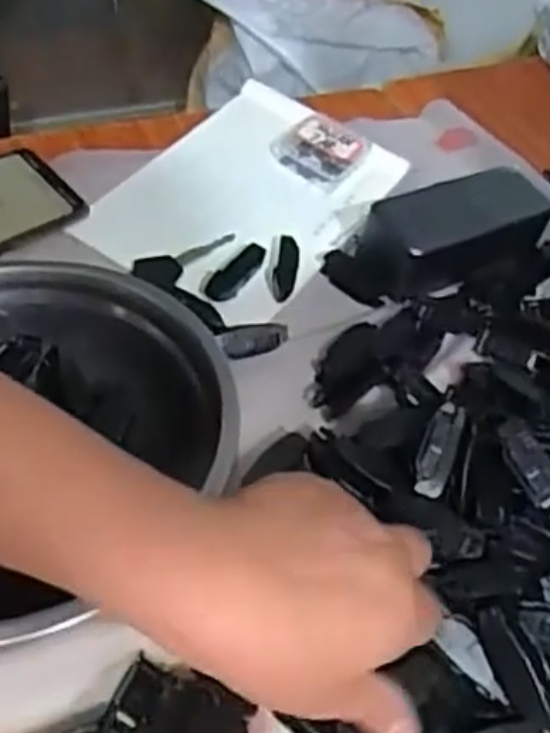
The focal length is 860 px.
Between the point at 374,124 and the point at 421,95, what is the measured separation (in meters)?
0.07

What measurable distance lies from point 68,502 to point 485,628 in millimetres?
196

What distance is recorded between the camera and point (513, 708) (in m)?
0.38

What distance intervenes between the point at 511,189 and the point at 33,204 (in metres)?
0.31

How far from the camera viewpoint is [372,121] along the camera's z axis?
682 mm

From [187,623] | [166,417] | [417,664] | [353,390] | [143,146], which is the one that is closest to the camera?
[187,623]

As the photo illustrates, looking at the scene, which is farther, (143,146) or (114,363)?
(143,146)

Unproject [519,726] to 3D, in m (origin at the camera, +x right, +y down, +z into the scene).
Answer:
(0.105, 0.152, 0.388)

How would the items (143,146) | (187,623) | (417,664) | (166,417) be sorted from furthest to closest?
(143,146) > (166,417) > (417,664) > (187,623)

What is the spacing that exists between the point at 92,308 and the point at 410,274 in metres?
0.20

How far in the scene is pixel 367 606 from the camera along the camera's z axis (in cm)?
31.0

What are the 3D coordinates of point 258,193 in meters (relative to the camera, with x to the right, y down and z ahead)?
(-0.011, -0.122, 0.598)

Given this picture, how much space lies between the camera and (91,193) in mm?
581

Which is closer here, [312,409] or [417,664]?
[417,664]

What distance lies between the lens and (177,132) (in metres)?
0.62

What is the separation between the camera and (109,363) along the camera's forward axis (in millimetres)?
459

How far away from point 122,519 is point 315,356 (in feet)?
0.81

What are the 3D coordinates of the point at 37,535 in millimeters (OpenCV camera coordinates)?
(-77, 53, 288)

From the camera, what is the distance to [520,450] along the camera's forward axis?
0.42 m

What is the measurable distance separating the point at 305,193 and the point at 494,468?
0.828 feet

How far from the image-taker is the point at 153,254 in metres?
0.54

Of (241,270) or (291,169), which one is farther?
(291,169)

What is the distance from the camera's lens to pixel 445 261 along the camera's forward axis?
54.6 cm
